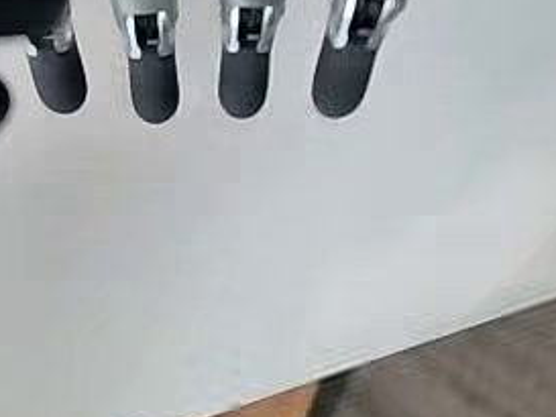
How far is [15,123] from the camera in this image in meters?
0.169

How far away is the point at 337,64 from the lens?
0.172 m

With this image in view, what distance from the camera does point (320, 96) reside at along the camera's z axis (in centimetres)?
18.4

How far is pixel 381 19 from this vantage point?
0.159 metres

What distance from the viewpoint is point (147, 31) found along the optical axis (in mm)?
153

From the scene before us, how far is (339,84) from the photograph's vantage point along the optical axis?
17.8 centimetres
